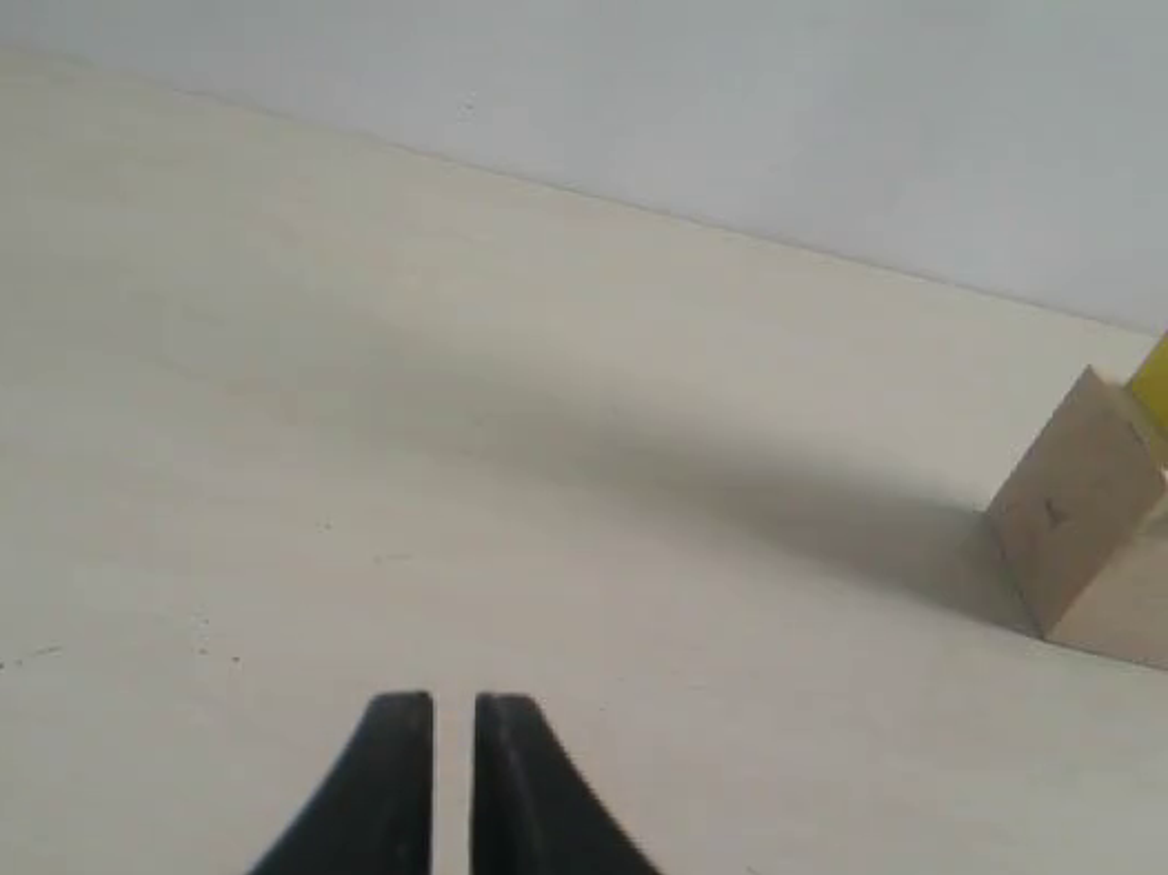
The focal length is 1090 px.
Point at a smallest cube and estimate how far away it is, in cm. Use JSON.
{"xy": [1082, 509], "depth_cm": 41.1}
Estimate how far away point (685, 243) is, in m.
0.633
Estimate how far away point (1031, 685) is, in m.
0.397
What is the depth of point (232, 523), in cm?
37.1
